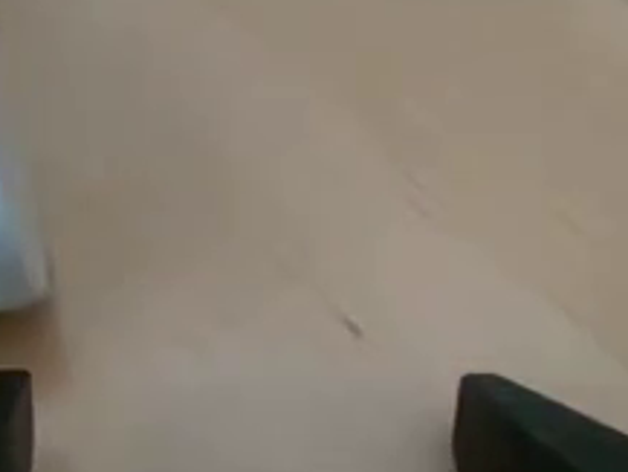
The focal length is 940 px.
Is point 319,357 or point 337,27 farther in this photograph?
point 337,27

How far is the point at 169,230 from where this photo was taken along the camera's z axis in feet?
0.433

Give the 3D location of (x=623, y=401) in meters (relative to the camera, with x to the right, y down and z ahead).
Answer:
(0.038, 0.021, 0.124)

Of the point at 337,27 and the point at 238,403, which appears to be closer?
the point at 238,403

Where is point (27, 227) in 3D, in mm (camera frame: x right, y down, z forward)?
(-35, -1, 111)

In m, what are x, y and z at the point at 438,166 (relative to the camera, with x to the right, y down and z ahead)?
(0.017, -0.010, 0.139)

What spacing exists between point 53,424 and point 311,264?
4.1 cm

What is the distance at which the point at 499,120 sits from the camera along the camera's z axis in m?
0.143

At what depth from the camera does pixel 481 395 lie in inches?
4.08

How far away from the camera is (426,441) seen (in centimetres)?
12.0

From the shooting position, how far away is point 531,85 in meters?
0.146

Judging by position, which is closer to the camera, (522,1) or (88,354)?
(88,354)

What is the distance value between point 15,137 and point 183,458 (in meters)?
0.055

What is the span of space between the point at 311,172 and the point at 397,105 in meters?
0.017

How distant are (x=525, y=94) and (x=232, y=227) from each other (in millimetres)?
48

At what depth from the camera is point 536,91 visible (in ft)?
0.479

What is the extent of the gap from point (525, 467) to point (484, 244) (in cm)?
4.5

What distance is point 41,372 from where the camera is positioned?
121mm

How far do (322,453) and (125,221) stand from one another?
0.139 ft

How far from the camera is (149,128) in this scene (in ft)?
0.458

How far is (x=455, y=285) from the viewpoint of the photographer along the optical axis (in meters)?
0.131
